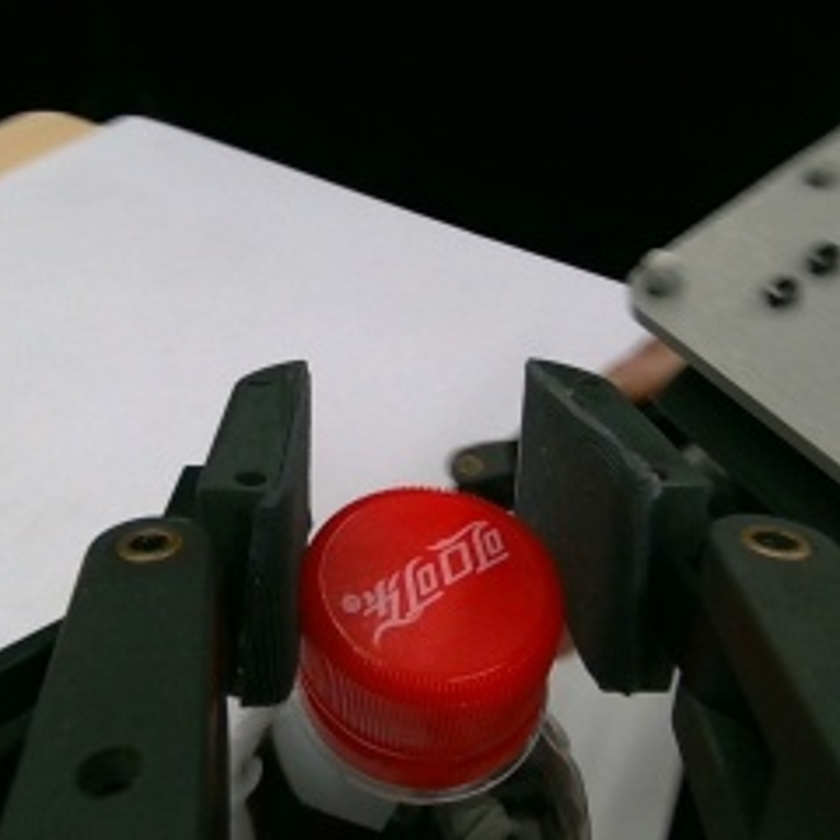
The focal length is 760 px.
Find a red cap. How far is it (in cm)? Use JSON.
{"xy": [428, 631], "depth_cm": 8.6}
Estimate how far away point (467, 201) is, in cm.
94.6
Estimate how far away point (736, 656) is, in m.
0.07
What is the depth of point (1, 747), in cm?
6.8
